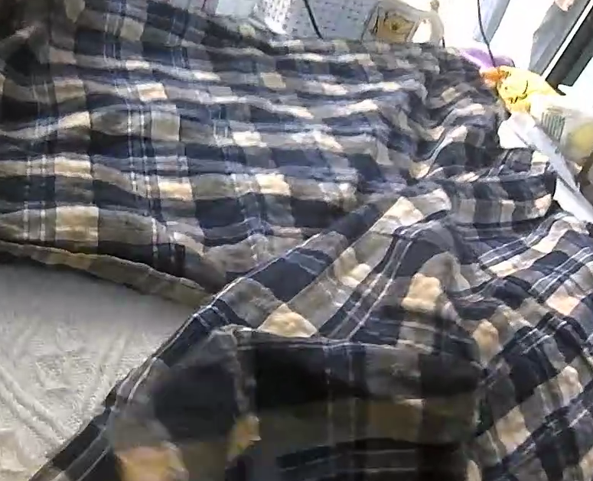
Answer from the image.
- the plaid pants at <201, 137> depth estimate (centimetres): 23.4
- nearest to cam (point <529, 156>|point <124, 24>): point <124, 24>
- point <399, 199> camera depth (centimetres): 23.5
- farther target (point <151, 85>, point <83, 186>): point <151, 85>
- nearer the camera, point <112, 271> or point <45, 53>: point <112, 271>
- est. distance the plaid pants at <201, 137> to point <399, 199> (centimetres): 10.4
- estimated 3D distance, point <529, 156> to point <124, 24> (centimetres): 33.1
